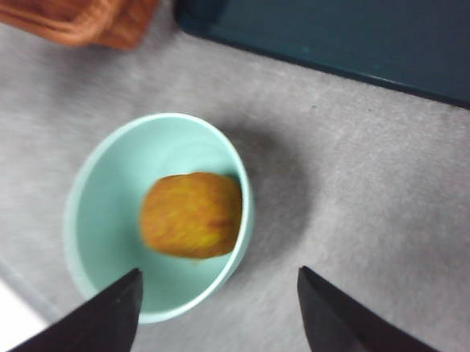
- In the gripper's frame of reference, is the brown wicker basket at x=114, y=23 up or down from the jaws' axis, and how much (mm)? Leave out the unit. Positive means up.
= 91
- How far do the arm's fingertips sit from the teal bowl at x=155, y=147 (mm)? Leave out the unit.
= 149
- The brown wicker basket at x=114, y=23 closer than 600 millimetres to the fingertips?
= yes
